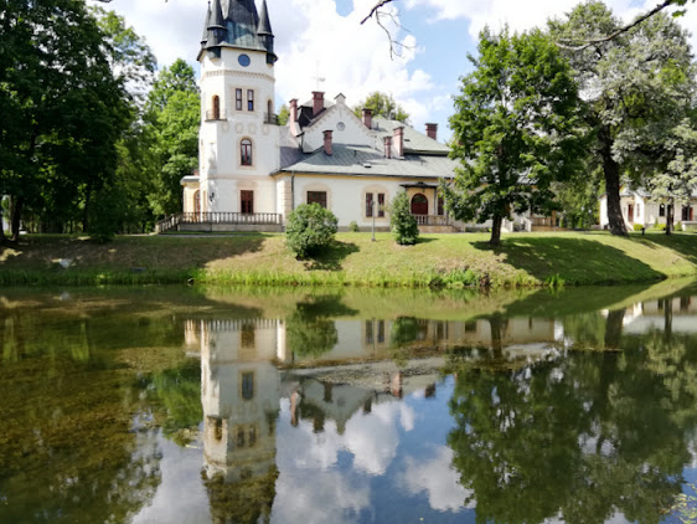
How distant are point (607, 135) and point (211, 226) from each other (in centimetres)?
2628

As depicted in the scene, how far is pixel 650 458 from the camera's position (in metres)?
6.04

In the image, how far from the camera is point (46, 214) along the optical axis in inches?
1322

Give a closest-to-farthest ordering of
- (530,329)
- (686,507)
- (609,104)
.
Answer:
(686,507) → (530,329) → (609,104)

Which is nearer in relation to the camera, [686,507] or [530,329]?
[686,507]

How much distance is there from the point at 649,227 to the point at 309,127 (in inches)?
1437

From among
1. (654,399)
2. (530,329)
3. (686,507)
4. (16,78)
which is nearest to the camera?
(686,507)

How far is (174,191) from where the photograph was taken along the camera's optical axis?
1889 inches

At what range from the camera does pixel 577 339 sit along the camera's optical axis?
41.6 feet

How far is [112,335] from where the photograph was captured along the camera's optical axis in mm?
13109

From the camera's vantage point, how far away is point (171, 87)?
49.5m

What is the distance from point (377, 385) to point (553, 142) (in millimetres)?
20713

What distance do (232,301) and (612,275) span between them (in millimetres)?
19634

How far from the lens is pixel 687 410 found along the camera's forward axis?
25.0 ft

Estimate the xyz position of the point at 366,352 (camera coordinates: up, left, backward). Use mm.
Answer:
(-1946, -394, -11589)

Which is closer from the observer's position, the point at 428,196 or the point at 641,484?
the point at 641,484

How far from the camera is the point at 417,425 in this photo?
7.27 metres

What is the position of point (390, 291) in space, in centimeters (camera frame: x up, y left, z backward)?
(-133, -190, -2438)

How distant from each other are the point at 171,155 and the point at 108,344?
38135 millimetres

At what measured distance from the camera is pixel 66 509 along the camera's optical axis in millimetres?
5013

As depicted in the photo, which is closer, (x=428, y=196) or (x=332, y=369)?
(x=332, y=369)

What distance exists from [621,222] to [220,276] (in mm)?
26702

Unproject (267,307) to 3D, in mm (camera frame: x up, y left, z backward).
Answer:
(-1572, 2817, -18720)
